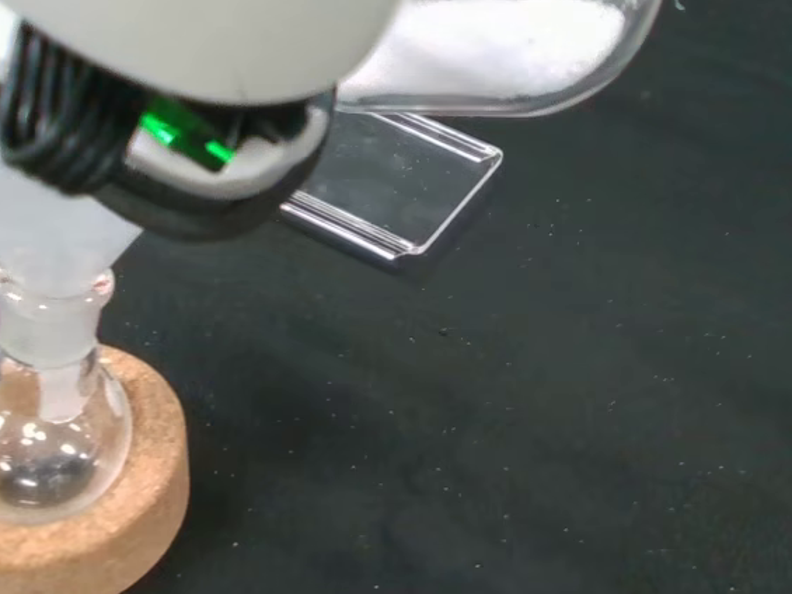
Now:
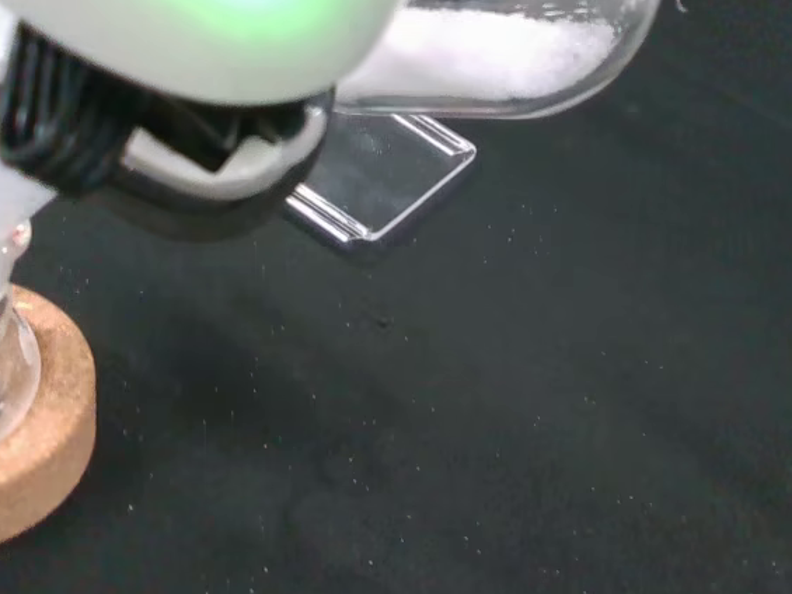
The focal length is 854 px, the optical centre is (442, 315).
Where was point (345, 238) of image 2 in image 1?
[392, 256]
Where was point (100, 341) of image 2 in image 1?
[179, 385]
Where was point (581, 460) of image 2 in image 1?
[663, 438]
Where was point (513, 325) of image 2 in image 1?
[571, 316]
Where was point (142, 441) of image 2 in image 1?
[234, 479]
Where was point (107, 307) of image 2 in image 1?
[177, 355]
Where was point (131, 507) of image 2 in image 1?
[235, 544]
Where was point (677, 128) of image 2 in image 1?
[693, 104]
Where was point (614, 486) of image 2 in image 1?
[702, 459]
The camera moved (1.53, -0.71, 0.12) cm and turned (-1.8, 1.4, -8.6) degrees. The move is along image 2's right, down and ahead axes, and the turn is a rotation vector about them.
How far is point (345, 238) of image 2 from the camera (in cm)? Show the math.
Match in image 1: (392, 256)
Lens distortion: small
Without the rotation = (392, 256) rotated by (1.8, -1.4, 8.6) degrees = (382, 221)
Disparity in x = 382 - 345 = 37 px
Pixels from centre = 382 - 442 = -60 px
Depth = (focal length · move right - pixels from centre · move ahead) / disparity = (854 · 1.53 - (-60) · 0.12) / 37 = (1306.62 - (-7.2)) / 37 = 1313.82 / 37 = 35.5 cm
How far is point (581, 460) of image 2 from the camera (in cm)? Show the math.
Match in image 1: (663, 438)
Lens distortion: small
Without the rotation = (663, 438) rotated by (1.8, -1.4, 8.6) degrees = (621, 440)
Disparity in x = 621 - 581 = 40 px
Pixels from centre = 621 - 442 = 179 px
Depth = (focal length · move right - pixels from centre · move ahead) / disparity = (854 · 1.53 - 179 · 0.12) / 40 = (1306.62 - 21.48) / 40 = 1285.14 / 40 = 32.1 cm
